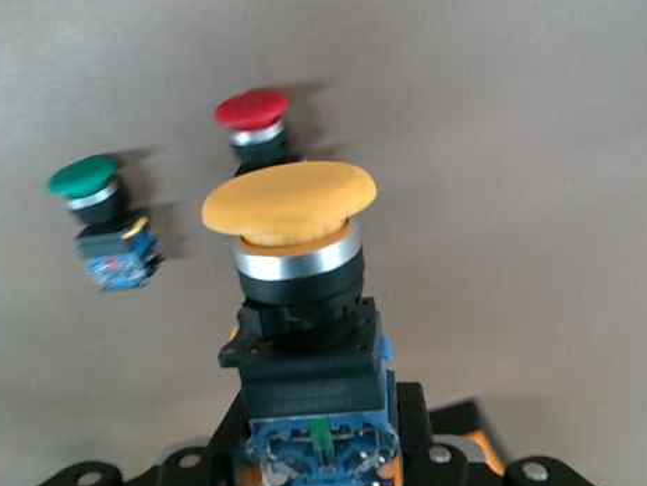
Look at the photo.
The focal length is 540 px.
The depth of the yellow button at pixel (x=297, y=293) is 0.120m.
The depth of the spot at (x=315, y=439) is 0.133m.
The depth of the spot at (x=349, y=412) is 0.129m.
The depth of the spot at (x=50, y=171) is 0.344m.
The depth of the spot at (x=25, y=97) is 0.321m.
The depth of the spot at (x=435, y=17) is 0.260m.
